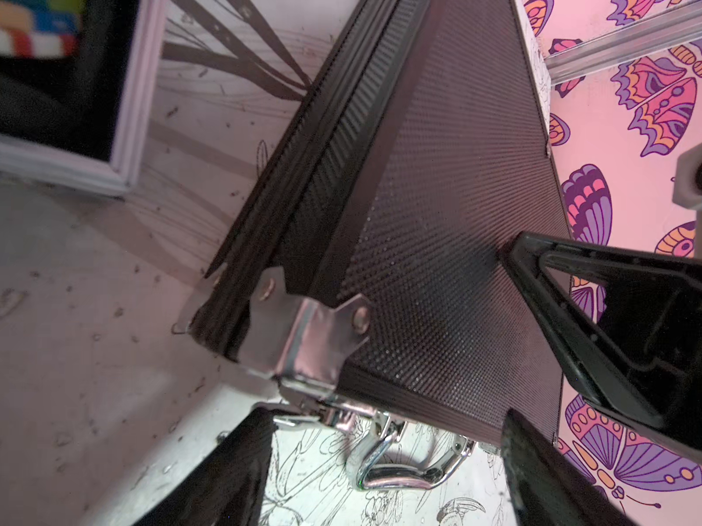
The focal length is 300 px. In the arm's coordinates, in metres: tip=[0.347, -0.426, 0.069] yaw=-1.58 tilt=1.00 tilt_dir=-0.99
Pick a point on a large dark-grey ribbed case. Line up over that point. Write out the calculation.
Large dark-grey ribbed case: pixel (409, 176)
Where the gripper would land: (389, 424)
Error right in the image: about -0.001 m
Error up in the image: about 0.073 m
Image right, in the arm's axes = (cos(yaw), sin(yaw)) = (cos(-1.58), sin(-1.58)) = (-0.009, -1.000)
Image up, in the arm's axes = (-sin(yaw), cos(yaw)) = (1.000, -0.009)
Move = error right * image right + error up * image up = -0.001 * (-0.009, -1.000) + 0.073 * (1.000, -0.009) = (0.073, 0.000) m
New position = tip + move = (0.347, -0.426) + (0.073, 0.000) = (0.420, -0.426) m
Distance to move = sqrt(0.073^2 + 0.000^2) = 0.073 m
Already lined up (within 0.02 m)? 0.073 >= 0.02, so no
